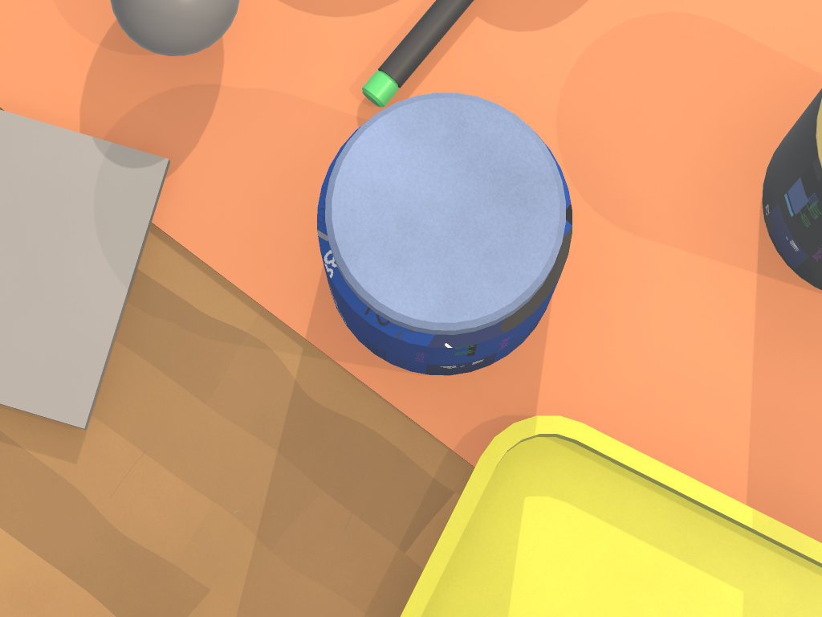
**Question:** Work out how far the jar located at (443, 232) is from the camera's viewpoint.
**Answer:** 729 millimeters

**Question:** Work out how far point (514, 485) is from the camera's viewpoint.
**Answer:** 826 millimeters

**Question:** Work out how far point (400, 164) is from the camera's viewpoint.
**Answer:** 731 millimeters

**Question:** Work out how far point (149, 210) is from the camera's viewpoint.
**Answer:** 835 millimeters

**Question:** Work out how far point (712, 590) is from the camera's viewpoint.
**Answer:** 822 millimeters

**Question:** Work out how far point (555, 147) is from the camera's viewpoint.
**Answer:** 843 millimeters

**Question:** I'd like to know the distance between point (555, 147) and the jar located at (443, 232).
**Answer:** 125 millimeters

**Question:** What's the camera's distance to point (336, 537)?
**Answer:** 829 millimeters

